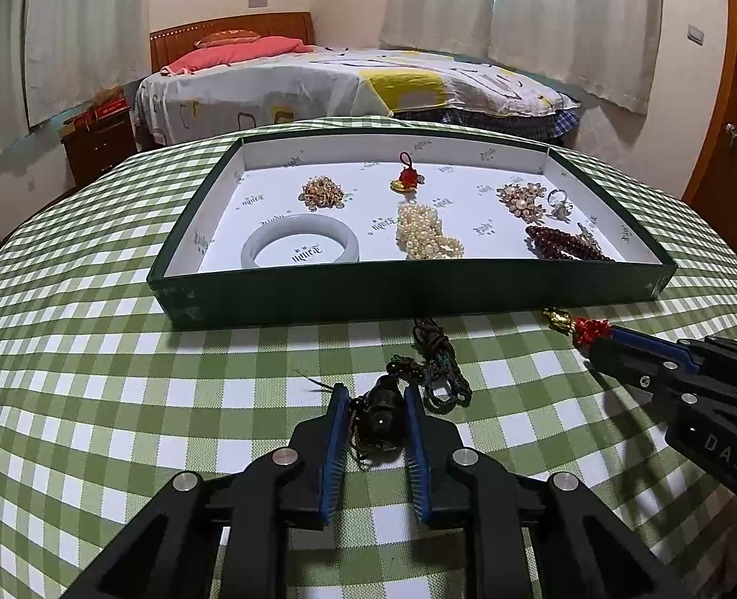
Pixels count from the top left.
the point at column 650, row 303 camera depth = 18.0 centimetres
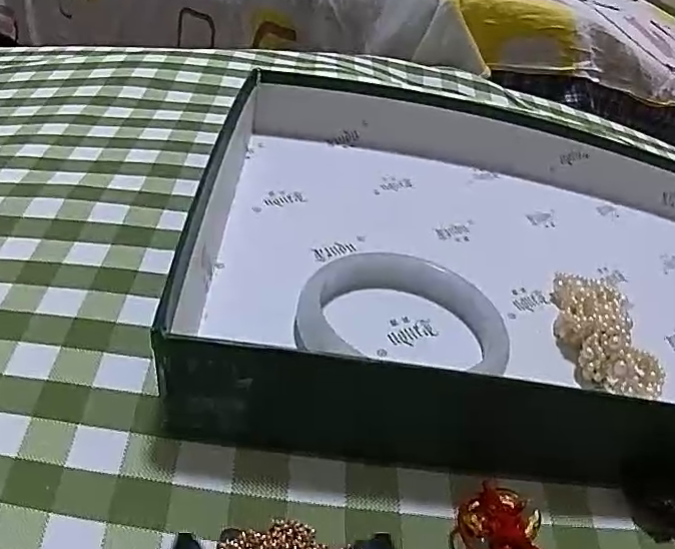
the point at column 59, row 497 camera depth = 13.2 centimetres
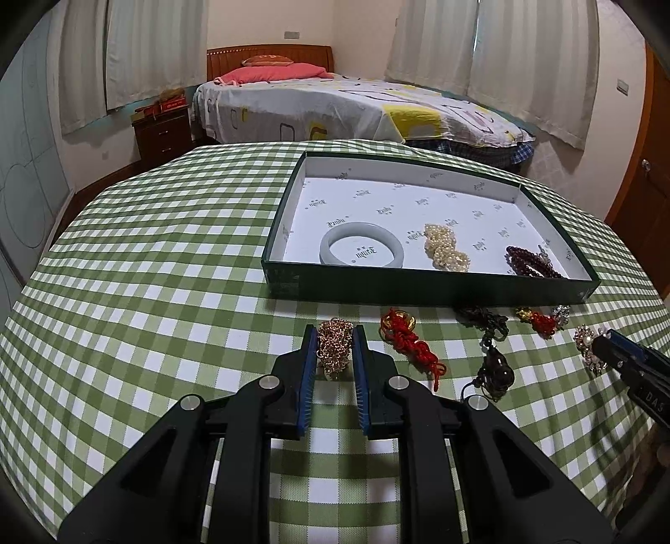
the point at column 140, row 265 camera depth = 19.4 centimetres
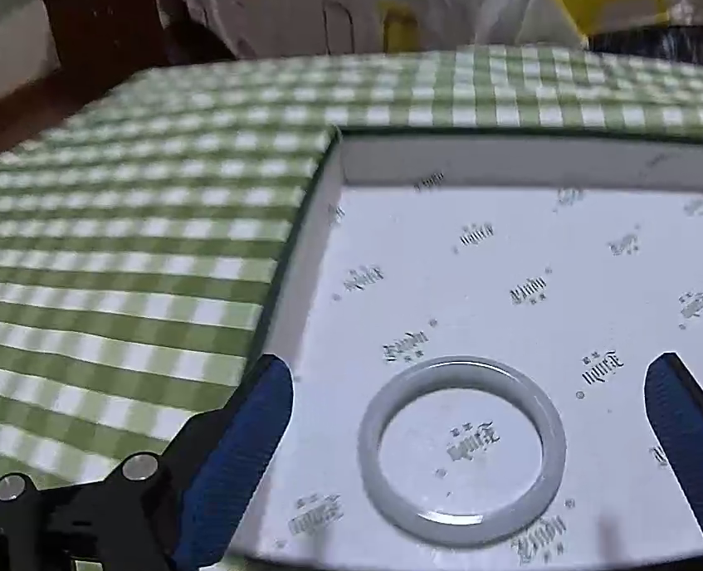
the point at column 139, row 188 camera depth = 31.3 centimetres
